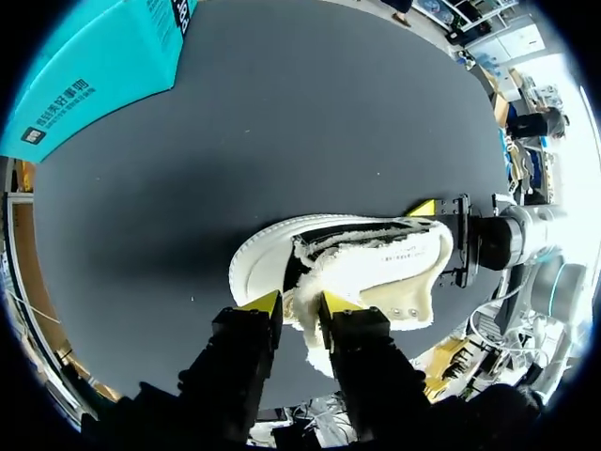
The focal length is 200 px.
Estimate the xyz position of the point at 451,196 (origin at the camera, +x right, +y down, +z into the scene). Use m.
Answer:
(0.251, -0.040, 0.264)

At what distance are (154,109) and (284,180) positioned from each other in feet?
0.599

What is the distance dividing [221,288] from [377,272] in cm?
16.7

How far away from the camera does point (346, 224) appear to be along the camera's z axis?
0.647 ft

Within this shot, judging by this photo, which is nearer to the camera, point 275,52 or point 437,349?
point 275,52

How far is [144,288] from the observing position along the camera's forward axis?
0.166 meters

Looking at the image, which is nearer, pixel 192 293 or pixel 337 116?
pixel 192 293

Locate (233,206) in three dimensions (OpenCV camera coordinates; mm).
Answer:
(-68, -14, 188)

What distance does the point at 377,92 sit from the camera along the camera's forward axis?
21.9 centimetres

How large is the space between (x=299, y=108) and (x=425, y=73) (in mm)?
292

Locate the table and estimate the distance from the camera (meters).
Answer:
(283, 123), 0.194 meters

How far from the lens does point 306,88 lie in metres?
0.197

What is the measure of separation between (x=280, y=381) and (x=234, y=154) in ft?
0.988

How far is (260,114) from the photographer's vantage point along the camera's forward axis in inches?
7.39

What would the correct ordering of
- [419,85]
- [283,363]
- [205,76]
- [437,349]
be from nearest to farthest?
[205,76], [283,363], [419,85], [437,349]

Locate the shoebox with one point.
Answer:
[85,85]

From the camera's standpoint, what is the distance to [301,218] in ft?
0.635

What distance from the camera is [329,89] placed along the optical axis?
20.3 cm

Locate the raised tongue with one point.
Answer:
[315,315]

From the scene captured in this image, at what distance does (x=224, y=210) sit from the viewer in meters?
0.187
